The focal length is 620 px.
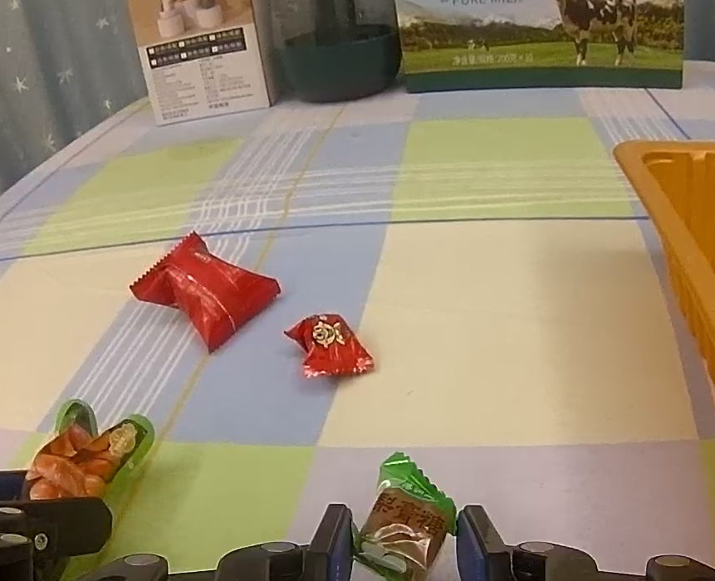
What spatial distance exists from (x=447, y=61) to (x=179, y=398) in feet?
1.399

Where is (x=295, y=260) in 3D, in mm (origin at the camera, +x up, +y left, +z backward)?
(17, 35, -353)

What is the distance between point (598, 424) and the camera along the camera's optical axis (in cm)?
21.9

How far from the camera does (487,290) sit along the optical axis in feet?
0.985

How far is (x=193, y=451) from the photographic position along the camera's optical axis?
0.798ft

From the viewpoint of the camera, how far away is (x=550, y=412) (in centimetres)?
22.9

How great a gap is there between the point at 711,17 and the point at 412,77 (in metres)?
0.412

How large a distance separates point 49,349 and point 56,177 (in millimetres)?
318

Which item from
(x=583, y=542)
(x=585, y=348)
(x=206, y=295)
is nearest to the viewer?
(x=583, y=542)

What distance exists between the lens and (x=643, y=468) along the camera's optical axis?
19.8cm

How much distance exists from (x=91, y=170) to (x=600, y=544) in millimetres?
555

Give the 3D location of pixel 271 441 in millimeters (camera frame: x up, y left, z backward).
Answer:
(-59, 35, -242)

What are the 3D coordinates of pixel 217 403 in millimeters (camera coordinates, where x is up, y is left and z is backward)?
(-48, 61, -265)

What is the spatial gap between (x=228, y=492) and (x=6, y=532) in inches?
3.94

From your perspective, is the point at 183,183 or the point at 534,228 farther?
the point at 183,183

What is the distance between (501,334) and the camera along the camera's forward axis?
27.1 cm

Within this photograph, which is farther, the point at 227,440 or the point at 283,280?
the point at 283,280

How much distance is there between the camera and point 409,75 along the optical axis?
0.577m

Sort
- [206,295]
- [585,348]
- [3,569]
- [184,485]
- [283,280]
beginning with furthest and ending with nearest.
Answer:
[283,280], [206,295], [585,348], [184,485], [3,569]

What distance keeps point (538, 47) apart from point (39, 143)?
32.35 inches

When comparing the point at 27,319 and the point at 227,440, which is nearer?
the point at 227,440

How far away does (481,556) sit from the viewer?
3.87 inches

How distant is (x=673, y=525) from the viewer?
0.576 feet
